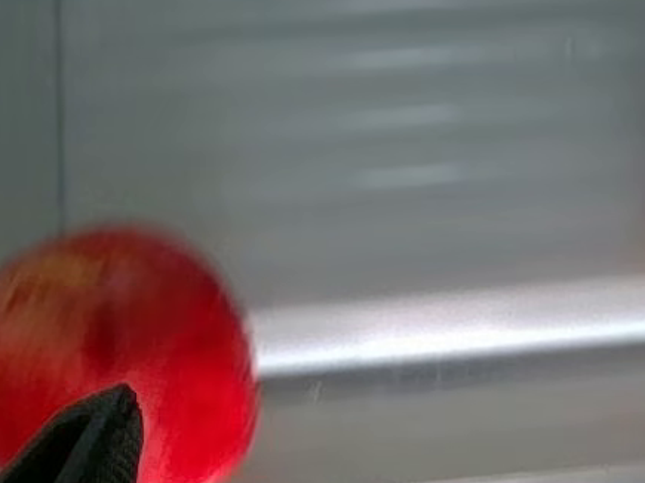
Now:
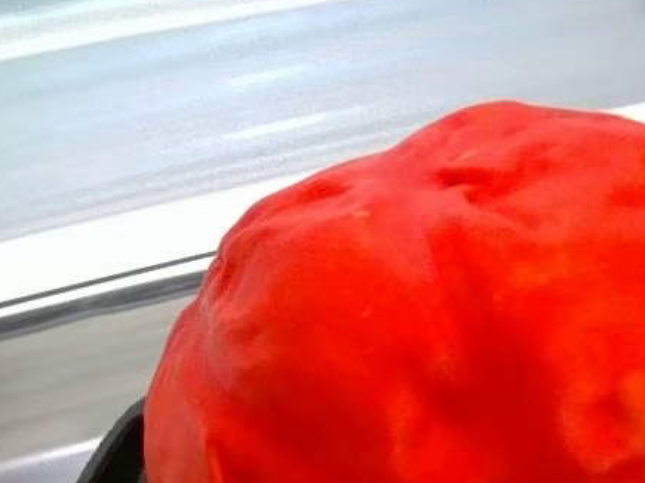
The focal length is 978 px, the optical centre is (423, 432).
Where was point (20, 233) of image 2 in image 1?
[296, 279]
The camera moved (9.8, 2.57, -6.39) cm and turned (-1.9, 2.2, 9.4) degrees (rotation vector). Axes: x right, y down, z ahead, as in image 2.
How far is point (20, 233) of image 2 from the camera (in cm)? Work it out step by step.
In image 1: (296, 279)
Lens distortion: small
Without the rotation = (296, 279) rotated by (1.9, -2.2, -9.4) degrees = (231, 271)
Parallax in x = 231 - 20 = 211 px
Pixels from centre = 231 - 423 = -192 px
Depth = (focal length × move right - pixels from centre × move ahead) / parallax = (978 × 9.8 - (-192) × (-6.39)) / 211 = (9584.4 - 1226.88) / 211 = 8357.52 / 211 = 39.6 cm
